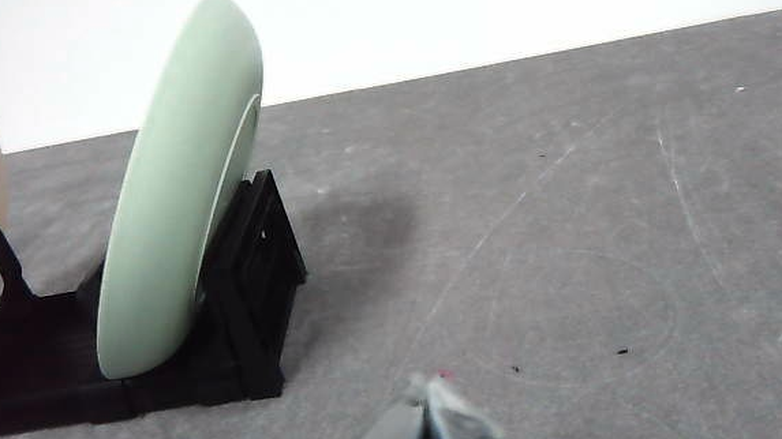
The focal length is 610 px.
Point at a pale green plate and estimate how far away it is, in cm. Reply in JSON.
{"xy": [193, 146], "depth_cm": 23.5}
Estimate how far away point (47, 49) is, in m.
0.694
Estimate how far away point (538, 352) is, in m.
0.307
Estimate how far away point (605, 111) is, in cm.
54.5
